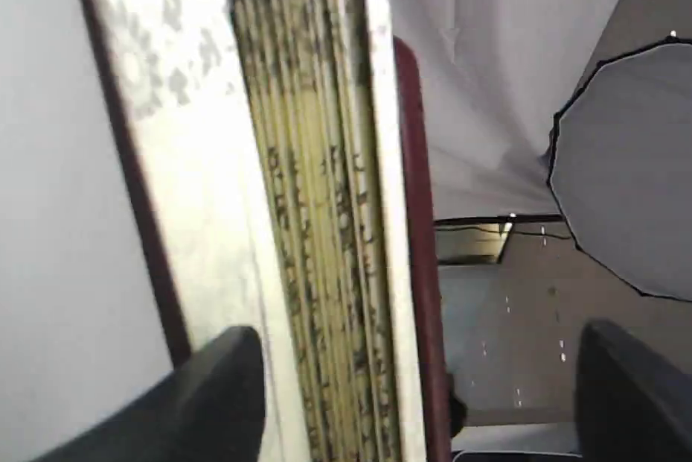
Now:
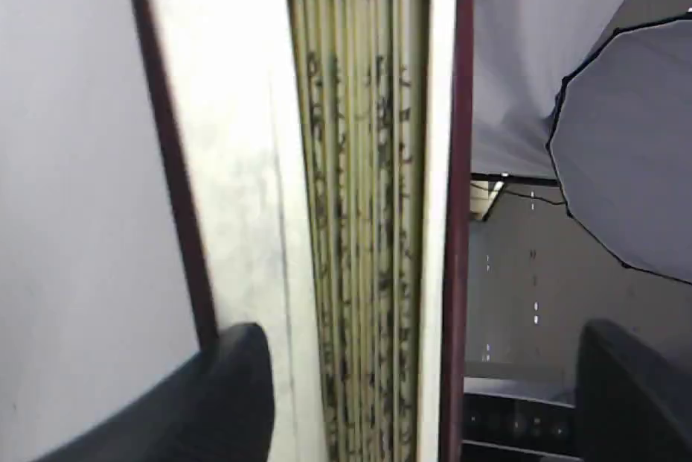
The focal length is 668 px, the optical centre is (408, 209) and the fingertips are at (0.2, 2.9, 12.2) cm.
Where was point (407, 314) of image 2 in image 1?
[385, 390]
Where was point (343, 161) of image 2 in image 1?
[308, 247]
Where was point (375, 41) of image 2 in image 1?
[327, 132]
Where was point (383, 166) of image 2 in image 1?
[346, 248]
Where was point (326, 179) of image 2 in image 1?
[295, 266]
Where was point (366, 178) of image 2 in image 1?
[332, 261]
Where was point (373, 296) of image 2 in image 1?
[350, 375]
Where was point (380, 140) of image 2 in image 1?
[341, 224]
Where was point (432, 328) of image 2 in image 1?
[410, 401]
